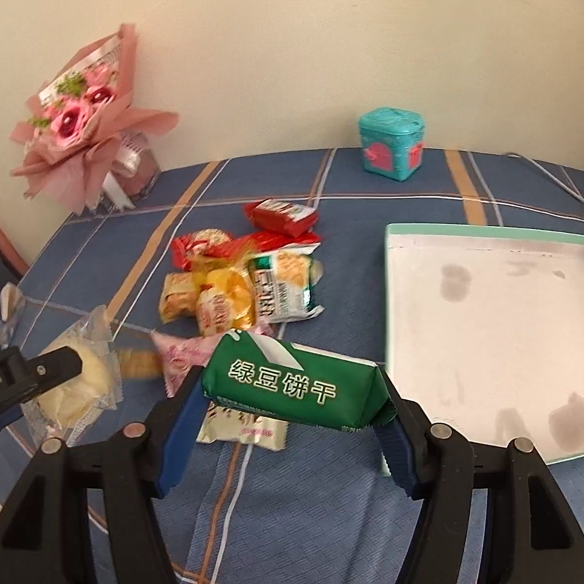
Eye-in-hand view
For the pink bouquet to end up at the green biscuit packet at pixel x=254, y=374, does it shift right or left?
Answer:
Right
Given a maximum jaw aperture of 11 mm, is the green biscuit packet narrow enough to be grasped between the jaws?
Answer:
No
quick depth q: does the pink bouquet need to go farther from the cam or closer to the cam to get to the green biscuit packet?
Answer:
Closer
